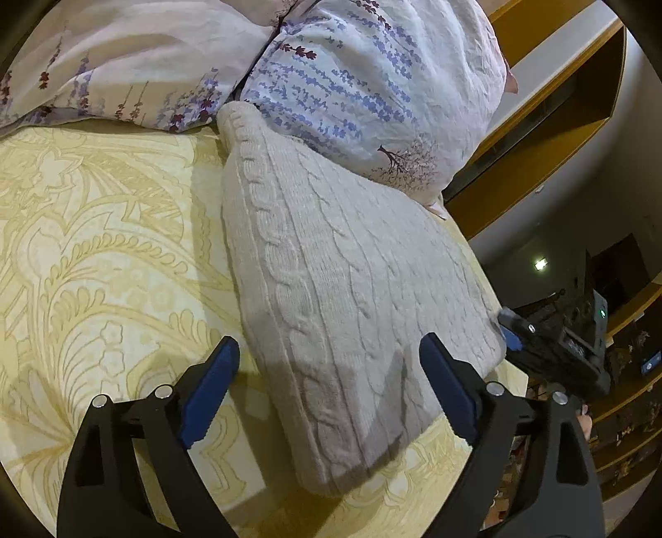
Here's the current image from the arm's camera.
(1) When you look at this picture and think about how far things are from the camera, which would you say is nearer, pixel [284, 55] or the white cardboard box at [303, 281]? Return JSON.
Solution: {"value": null}
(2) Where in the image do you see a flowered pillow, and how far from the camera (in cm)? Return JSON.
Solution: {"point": [372, 82], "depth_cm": 19.6}
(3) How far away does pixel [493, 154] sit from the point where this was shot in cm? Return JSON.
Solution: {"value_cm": 137.1}
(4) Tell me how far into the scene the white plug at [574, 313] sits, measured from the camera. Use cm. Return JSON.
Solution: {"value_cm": null}
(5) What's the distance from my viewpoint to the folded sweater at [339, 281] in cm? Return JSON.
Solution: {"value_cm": 11.9}
